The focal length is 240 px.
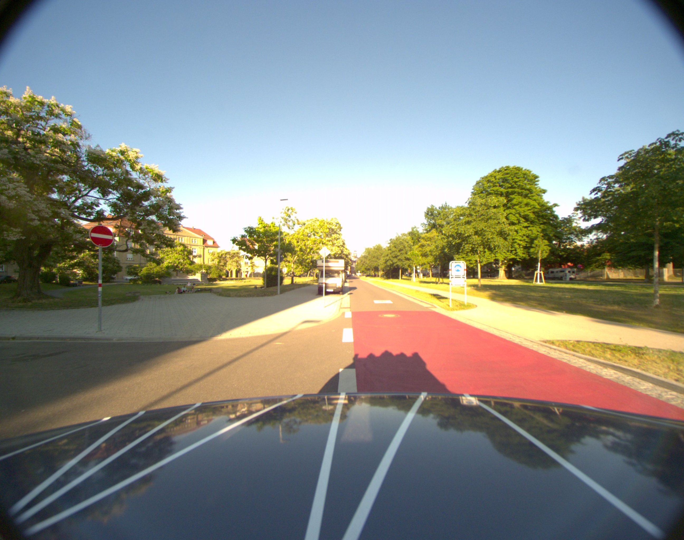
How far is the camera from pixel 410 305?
13.2 m

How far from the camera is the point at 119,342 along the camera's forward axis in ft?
20.2

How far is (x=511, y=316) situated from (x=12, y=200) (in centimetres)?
1829

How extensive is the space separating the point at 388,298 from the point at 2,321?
17.3 meters

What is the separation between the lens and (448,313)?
10.5 meters

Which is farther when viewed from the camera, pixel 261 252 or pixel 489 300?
pixel 261 252

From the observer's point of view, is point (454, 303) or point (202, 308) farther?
point (454, 303)

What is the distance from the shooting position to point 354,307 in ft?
41.3

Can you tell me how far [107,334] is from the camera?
6773 millimetres

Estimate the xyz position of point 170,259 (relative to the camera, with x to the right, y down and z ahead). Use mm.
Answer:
(-53893, -4254, 74760)

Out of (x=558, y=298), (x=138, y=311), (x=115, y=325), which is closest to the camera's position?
(x=115, y=325)

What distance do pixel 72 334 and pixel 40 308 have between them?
6492mm

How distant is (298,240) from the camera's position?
30442 millimetres

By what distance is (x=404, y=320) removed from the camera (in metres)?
8.77

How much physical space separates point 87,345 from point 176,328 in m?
1.95

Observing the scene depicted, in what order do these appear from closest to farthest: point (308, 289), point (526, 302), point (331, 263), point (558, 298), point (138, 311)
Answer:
1. point (138, 311)
2. point (526, 302)
3. point (558, 298)
4. point (331, 263)
5. point (308, 289)

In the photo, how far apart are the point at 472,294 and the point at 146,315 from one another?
60.5 feet

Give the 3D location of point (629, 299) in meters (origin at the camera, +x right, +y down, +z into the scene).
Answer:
(13.96, 1.31, 11.71)

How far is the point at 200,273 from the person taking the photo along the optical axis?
238 ft

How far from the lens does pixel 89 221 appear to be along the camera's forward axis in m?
13.2

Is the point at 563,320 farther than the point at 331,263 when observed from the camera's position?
No

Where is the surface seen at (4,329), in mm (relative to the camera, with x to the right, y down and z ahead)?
(-10277, 1734, 7275)

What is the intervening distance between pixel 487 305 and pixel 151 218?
20.7m
